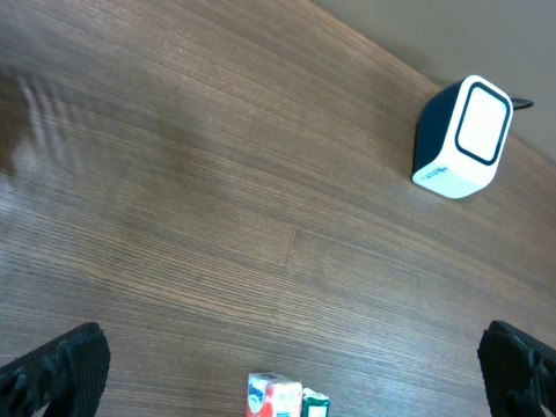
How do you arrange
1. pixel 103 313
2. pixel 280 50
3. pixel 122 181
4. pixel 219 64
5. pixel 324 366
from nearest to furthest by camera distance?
pixel 103 313
pixel 122 181
pixel 324 366
pixel 219 64
pixel 280 50

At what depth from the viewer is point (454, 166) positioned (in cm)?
41.5

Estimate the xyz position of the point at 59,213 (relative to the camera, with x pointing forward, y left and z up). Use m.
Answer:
(0.291, 0.165, -0.004)

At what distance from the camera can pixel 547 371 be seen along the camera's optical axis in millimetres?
68

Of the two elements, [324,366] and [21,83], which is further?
[324,366]

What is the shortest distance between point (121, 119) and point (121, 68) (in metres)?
0.049

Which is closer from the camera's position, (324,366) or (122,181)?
(122,181)

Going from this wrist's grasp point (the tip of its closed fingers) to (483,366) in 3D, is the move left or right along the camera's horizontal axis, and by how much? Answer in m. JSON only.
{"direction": "right", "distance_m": 0.049}

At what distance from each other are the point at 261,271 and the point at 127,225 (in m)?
0.121

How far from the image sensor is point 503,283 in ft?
1.607

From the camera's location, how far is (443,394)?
405 mm

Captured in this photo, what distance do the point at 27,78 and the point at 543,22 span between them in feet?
1.711

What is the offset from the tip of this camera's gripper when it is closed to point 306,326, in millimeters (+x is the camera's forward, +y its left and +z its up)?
(259, -23, -77)

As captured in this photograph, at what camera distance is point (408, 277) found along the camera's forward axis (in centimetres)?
42.1

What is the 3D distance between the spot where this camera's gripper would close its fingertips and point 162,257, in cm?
24.1

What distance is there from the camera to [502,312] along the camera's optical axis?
1.561ft

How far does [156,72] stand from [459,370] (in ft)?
1.488

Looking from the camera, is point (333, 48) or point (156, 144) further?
point (333, 48)

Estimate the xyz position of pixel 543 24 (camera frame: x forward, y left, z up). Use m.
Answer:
(0.412, -0.304, 0.210)

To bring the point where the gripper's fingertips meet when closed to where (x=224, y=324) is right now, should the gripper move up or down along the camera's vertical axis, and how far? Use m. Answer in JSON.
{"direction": "down", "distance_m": 0.065}

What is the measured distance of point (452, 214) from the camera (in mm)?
476

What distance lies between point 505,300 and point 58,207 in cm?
52.3

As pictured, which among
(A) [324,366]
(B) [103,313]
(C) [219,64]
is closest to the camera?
(B) [103,313]

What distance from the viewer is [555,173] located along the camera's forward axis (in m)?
0.609

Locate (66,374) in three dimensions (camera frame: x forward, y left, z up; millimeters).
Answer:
(81, 45, -35)

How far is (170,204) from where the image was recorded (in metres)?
0.327

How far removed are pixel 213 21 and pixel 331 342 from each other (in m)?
0.344
